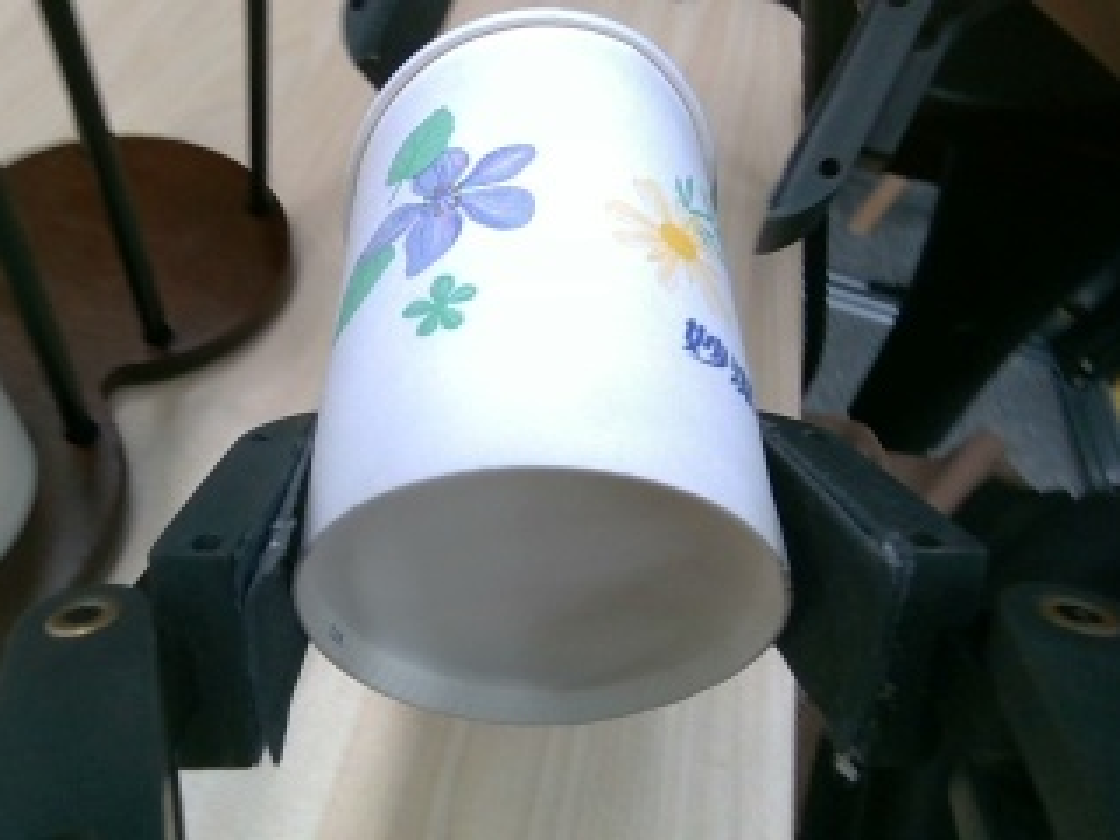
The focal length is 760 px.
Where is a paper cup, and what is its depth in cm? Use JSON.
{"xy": [544, 582], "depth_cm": 7.4}
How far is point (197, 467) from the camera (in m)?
0.212
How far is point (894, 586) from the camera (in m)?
0.064
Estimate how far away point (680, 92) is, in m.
0.101
